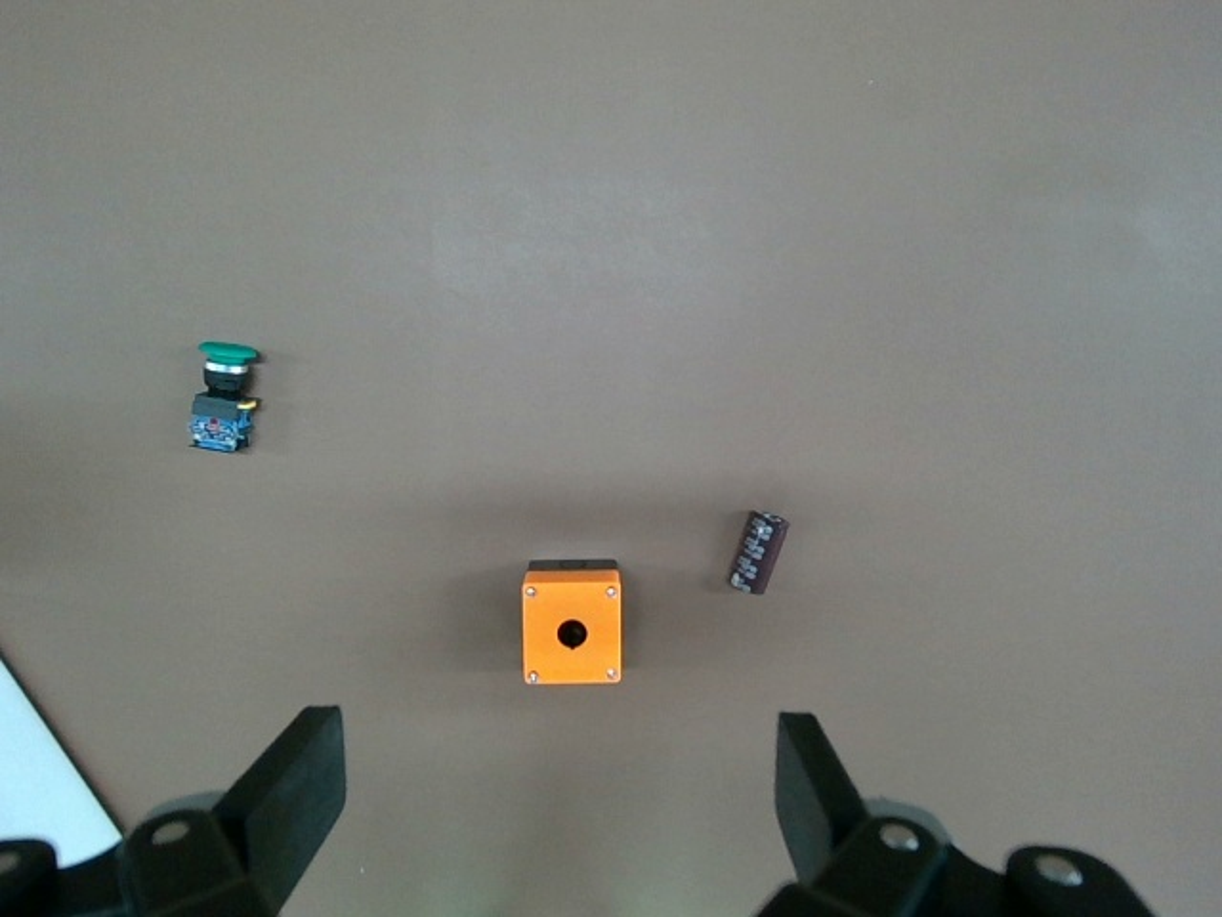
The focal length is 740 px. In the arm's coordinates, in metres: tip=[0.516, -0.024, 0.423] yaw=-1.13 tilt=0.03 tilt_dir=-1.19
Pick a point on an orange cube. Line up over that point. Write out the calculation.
Orange cube: pixel (573, 619)
Spot straight below the gripper: (581, 473)
Gap right in the image ≈ -0.008 m
Gap up in the image ≈ -0.100 m
Image right, in the arm's axes = (cos(yaw), sin(yaw)) = (cos(-1.13), sin(-1.13)) = (0.427, -0.904)
Image up, in the arm's axes = (-sin(yaw), cos(yaw)) = (0.904, 0.427)
Move = gap right * image right + gap up * image up = -0.008 * (0.427, -0.904) + (-0.100) * (0.904, 0.427) = (-0.094, -0.035) m
Goal = tip + move = (0.516, -0.024) + (-0.094, -0.035) = (0.422, -0.059) m
Length of the move = sqrt((-0.094)^2 + (-0.035)^2) = 0.100 m
Lined up before moving (within 0.02 m)? 0.100 >= 0.02, so no
